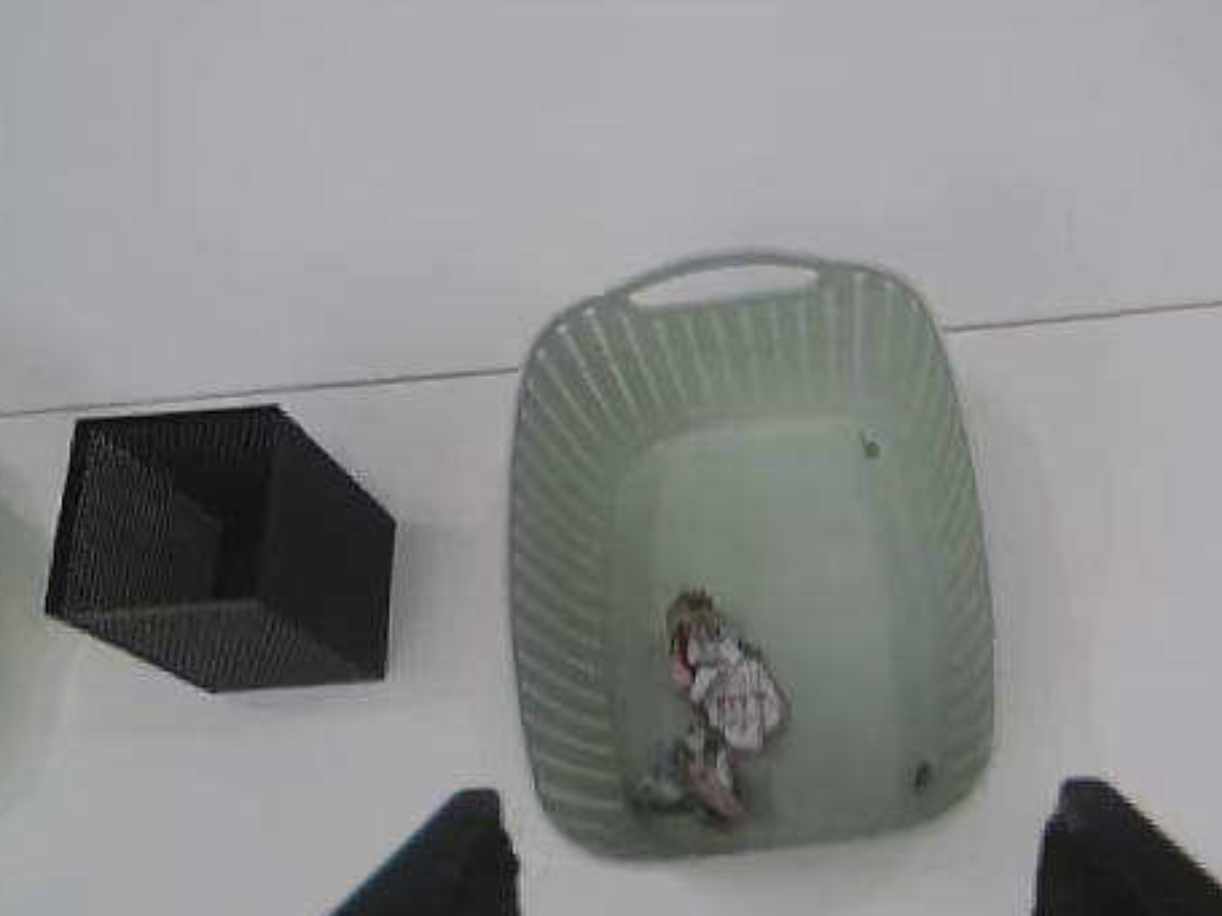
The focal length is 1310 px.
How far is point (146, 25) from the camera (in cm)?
65.1
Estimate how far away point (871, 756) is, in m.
0.493
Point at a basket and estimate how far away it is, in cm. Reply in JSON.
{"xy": [576, 490], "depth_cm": 49.9}
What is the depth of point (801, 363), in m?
0.513
